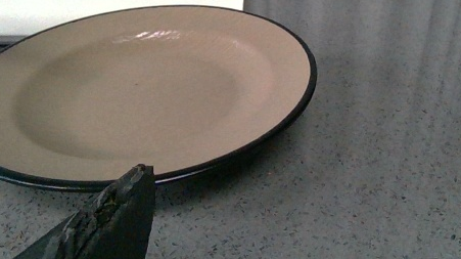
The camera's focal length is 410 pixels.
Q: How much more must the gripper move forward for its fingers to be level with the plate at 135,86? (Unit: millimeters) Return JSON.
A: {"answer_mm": 194}
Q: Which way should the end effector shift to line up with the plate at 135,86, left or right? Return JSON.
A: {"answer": "left"}
